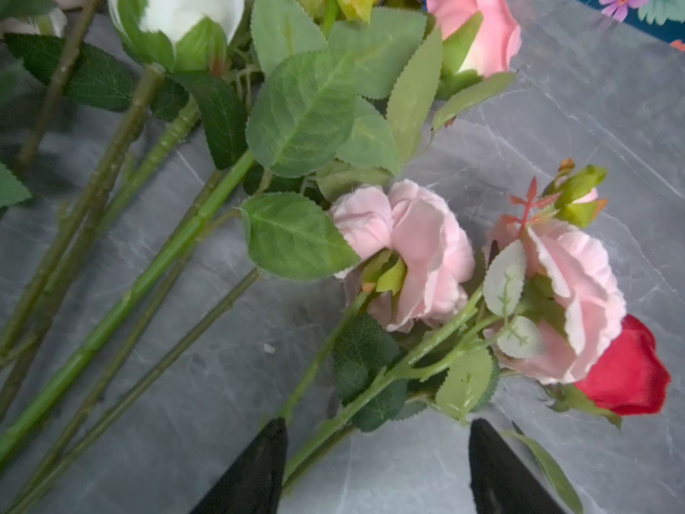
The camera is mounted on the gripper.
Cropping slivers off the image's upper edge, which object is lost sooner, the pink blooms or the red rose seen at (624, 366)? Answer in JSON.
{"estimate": "the pink blooms"}
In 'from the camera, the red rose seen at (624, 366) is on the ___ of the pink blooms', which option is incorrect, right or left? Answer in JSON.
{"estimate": "left"}
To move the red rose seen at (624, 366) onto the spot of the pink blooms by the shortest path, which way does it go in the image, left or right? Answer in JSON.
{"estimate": "left"}
